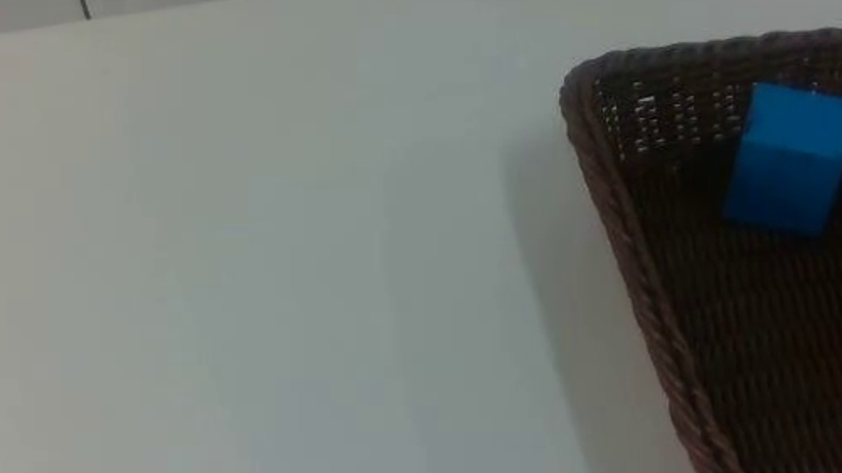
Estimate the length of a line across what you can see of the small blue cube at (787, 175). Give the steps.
True span ≈ 6.8 cm
Edges: (775, 227), (808, 93)
Span in pixels = sqrt((808 - 775)^2 + (227 - 93)^2) = 138 px
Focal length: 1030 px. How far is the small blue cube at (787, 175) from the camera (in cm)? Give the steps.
Distance from the camera = focal length * true span / span in pixels = 1030 * 6.8 / 138 = 50.8 cm
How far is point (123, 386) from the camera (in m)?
0.52
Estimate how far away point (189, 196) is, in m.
0.61
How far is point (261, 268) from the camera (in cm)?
56.6
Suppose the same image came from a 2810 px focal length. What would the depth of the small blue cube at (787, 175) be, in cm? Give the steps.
Distance from the camera = focal length * true span / span in pixels = 2810 * 6.8 / 138 = 138.5 cm
